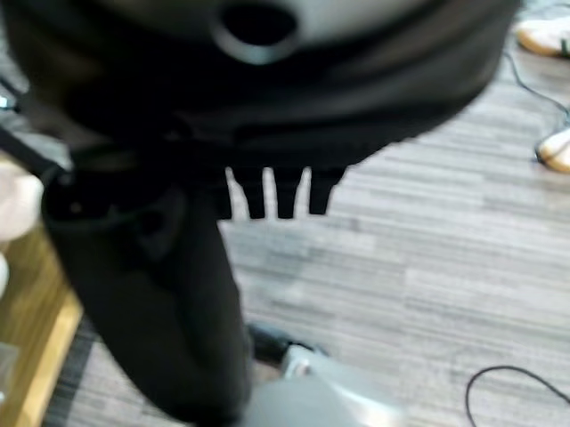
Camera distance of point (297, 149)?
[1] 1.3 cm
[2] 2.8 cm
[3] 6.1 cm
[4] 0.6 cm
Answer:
3
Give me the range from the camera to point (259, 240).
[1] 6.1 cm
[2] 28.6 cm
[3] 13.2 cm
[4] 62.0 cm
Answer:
4
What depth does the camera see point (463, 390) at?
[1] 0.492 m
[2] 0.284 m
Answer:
1
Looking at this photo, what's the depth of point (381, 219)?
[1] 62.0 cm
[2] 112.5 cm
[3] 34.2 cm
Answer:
1
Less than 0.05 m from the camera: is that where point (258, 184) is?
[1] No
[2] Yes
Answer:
1
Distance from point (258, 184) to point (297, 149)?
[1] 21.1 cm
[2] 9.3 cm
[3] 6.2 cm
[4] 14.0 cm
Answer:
3
